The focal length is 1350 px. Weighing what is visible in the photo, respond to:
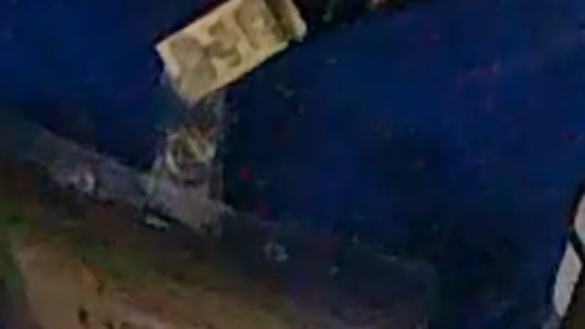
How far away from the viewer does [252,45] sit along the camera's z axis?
0.222 m

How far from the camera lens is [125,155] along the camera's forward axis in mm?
254

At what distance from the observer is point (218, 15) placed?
0.727ft

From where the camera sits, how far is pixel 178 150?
0.810 ft

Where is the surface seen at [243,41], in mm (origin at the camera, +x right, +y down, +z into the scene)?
(-8, -20, 222)

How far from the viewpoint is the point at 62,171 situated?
0.870ft

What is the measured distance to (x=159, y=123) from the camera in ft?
0.808

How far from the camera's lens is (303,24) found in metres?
0.219

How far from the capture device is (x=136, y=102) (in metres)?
0.247

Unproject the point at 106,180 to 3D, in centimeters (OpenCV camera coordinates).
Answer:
(-3.5, 0.3, 26.0)

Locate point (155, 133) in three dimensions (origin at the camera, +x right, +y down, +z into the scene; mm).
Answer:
(-25, -6, 248)

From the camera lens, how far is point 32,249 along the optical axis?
0.937ft
